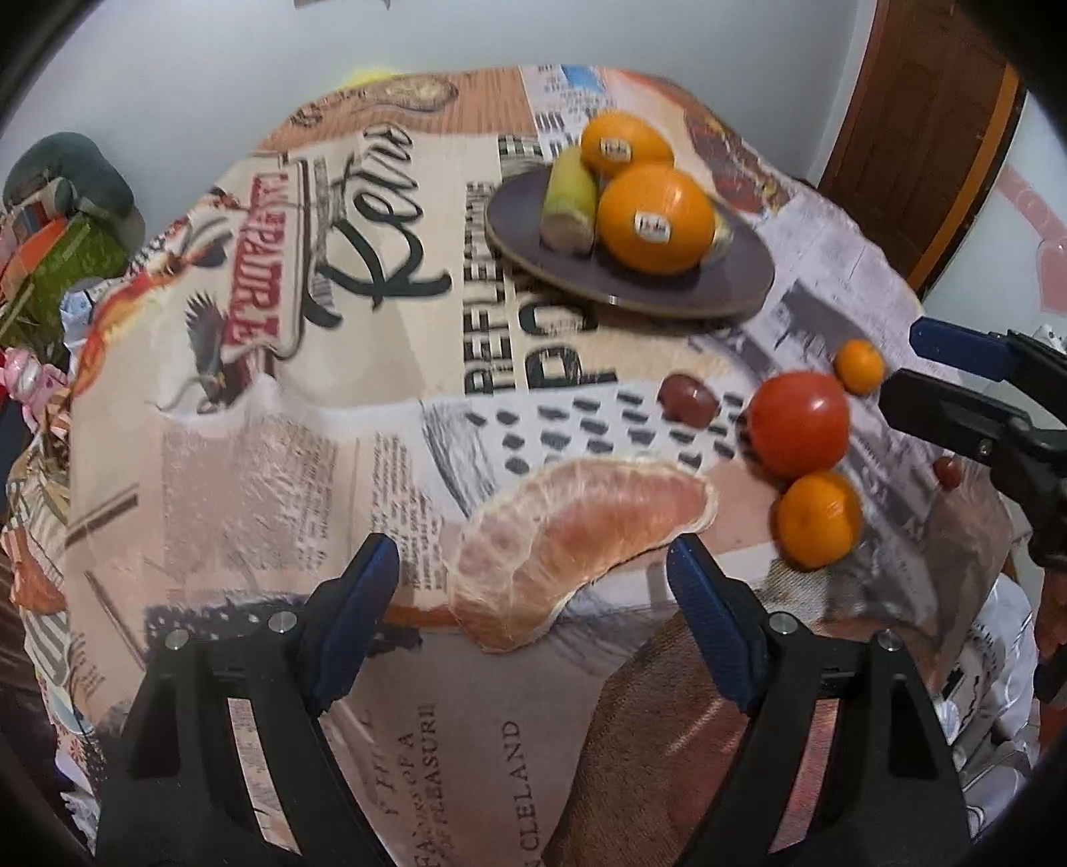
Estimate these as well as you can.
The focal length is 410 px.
(1) Gust hitting the red tomato near (797, 424) on its outward-facing side: would it move left or right in the photo?
Solution: left
(2) A mislabeled point sits on the peeled pomelo segment although it was supposed to mark the red tomato near (797, 424). Is the mistake an offset to the left or right?
Solution: left
(3) If someone subtracted the length of the dark red grape-like fruit near (686, 397) from the length of the peeled pomelo segment and got a negative number, did they make an error?
Solution: yes
(4) If one were laid flat on top of the other, which could completely hide the other from above, the dark red grape-like fruit near (686, 397) or the peeled pomelo segment?
Solution: the peeled pomelo segment
